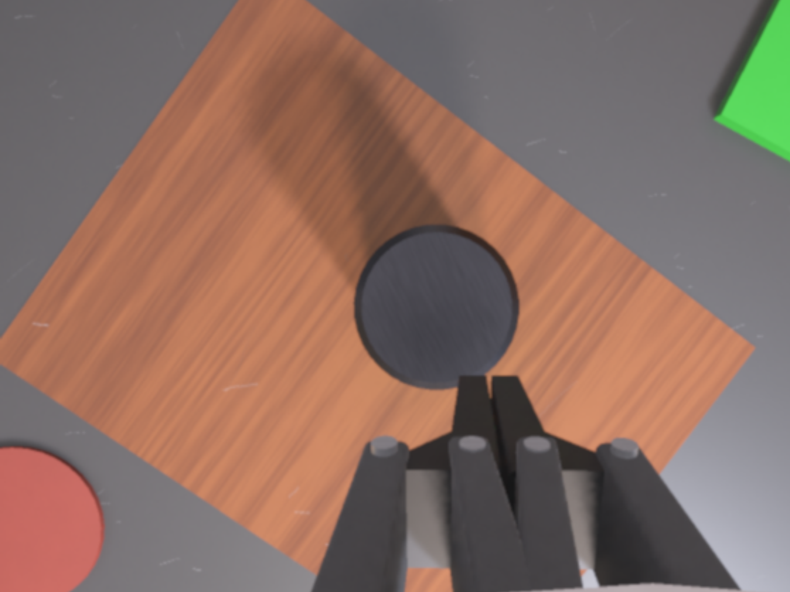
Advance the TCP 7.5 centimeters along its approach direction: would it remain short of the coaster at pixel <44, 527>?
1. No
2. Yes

2.

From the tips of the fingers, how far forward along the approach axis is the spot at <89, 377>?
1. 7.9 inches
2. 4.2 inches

1.

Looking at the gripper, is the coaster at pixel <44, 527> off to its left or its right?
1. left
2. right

1.

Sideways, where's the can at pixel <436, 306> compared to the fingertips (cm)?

1.5 centimeters to the left

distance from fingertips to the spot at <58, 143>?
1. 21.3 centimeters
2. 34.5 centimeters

2.

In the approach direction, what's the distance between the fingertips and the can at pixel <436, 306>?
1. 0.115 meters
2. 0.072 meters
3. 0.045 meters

1.

